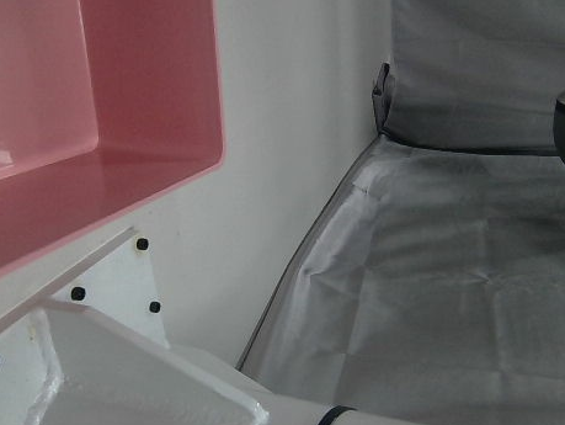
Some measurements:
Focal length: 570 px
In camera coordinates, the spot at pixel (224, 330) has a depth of 0.660m.
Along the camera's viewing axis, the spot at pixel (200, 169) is 0.370m out.
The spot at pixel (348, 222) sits 1.010m from the camera.
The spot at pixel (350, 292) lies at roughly 0.852m from the camera.
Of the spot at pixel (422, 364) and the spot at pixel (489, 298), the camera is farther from the spot at pixel (489, 298).
